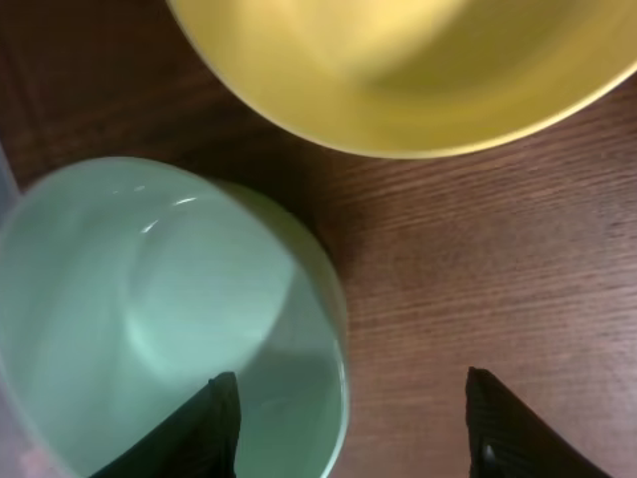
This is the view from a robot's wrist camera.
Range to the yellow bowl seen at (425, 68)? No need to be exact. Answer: Roughly 0.13 metres
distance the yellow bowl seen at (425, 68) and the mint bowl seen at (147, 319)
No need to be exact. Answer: Roughly 0.14 metres
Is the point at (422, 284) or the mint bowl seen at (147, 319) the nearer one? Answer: The point at (422, 284)
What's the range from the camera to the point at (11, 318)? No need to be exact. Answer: Roughly 0.14 metres
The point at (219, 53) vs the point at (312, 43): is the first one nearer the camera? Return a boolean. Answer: True
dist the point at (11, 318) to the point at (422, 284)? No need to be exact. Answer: Roughly 0.14 metres
